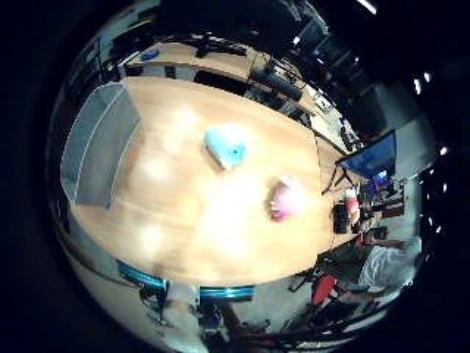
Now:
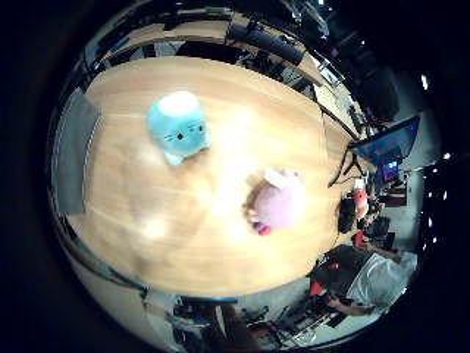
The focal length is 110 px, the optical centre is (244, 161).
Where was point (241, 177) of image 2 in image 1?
[262, 181]
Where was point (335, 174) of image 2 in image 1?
[327, 184]
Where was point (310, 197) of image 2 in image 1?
[308, 199]
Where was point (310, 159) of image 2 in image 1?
[307, 172]
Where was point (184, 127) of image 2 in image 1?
[237, 146]
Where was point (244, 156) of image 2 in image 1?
[264, 168]
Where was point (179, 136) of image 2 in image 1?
[235, 151]
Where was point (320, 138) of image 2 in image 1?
[314, 157]
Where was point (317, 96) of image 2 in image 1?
[312, 124]
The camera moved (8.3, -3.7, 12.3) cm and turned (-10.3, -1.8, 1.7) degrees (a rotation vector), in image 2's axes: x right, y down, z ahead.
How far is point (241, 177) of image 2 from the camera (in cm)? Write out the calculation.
Match in image 1: (262, 181)
Lens distortion: small
Without the rotation = (262, 181) rotated by (10.3, 1.8, -1.7) degrees = (266, 160)
Disparity in x = 266 - 241 = 25 px
Pixels from centre = 266 - 244 = 22 px
Depth = (focal length · move right - pixels from centre · move ahead) / disparity = (110 · 8.3 - 22 · 12.3) / 25 = (913 - 270.6) / 25 = 642.4 / 25 = 25.7 cm
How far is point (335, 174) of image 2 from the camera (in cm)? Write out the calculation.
Match in image 1: (327, 184)
Lens distortion: too large to triangulate
Estimated depth ≈ 44.8 cm
